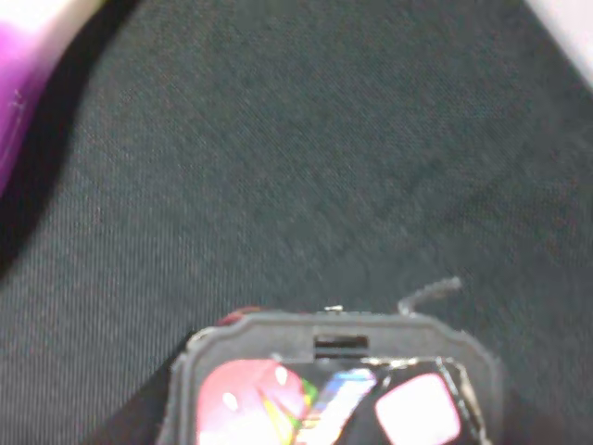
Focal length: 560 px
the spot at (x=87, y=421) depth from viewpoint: 24.4 cm
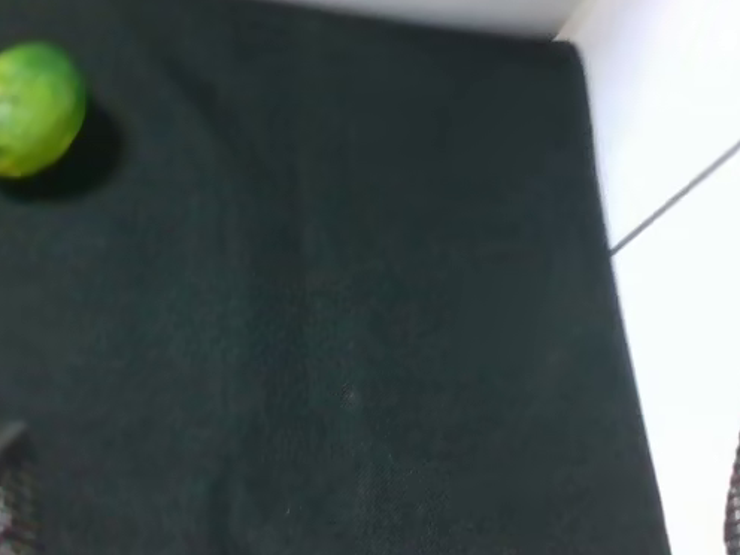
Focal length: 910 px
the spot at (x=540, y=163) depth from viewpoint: 68.4 cm
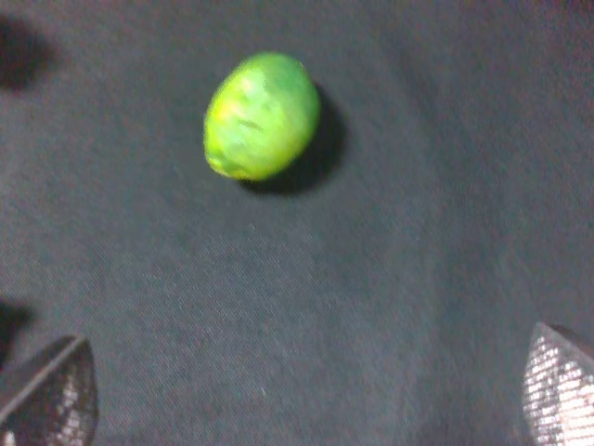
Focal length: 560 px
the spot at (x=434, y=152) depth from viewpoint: 40.0 cm
